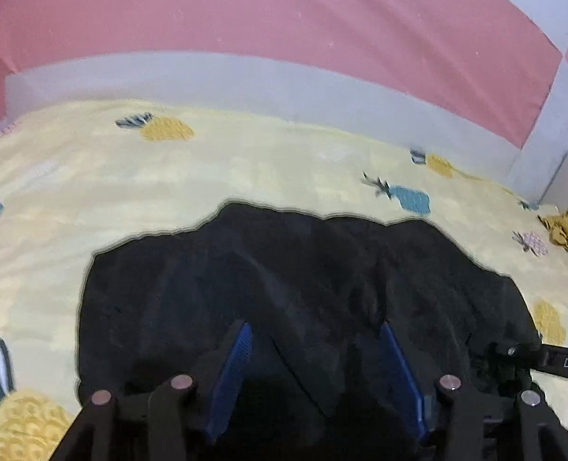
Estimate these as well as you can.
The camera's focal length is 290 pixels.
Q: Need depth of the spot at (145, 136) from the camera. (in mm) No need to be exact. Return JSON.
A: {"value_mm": 519}
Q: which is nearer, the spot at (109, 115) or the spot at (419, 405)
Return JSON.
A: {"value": "spot at (419, 405)"}
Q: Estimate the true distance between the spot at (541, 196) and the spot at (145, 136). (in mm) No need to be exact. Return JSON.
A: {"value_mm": 1464}
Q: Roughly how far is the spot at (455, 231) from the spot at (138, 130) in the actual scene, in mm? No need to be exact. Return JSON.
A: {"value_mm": 700}
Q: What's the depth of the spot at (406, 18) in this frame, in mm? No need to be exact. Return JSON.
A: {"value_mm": 531}
